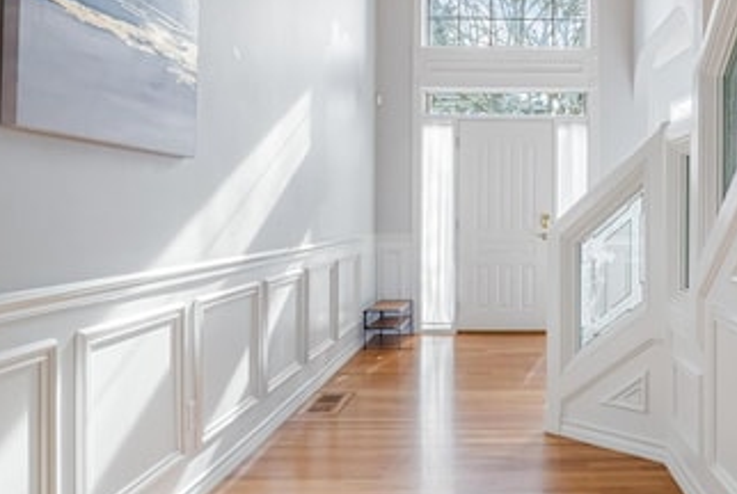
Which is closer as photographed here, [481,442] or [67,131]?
[67,131]

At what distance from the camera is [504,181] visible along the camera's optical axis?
22.0 feet

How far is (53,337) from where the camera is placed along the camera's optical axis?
2.13m

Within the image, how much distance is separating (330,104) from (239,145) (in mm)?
1725

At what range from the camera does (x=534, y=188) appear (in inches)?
262

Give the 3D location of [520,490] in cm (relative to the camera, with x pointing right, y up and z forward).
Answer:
(63, -99, 290)

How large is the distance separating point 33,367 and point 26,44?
82 cm

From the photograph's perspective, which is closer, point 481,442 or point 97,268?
point 97,268

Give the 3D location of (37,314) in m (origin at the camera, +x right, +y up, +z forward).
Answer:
(-0.82, -0.17, 2.04)

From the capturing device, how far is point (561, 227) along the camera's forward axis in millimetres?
3395

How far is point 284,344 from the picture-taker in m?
4.11

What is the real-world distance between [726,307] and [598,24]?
4928 millimetres

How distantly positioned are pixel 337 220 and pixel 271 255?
4.93ft

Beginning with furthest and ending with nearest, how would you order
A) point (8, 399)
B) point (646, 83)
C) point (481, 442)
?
point (646, 83)
point (481, 442)
point (8, 399)

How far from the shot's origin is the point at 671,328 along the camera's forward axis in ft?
9.81

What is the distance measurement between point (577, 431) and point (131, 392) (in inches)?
80.7

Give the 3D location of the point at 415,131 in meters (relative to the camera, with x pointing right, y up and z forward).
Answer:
(0.47, 1.10, 6.74)

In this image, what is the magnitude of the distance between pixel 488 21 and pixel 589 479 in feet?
16.5

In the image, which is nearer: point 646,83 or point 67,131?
point 67,131

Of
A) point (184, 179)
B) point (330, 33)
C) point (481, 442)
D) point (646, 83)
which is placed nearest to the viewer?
point (184, 179)

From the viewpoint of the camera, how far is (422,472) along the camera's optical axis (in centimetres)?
319

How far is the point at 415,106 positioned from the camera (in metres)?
6.75

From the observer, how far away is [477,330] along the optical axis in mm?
6805
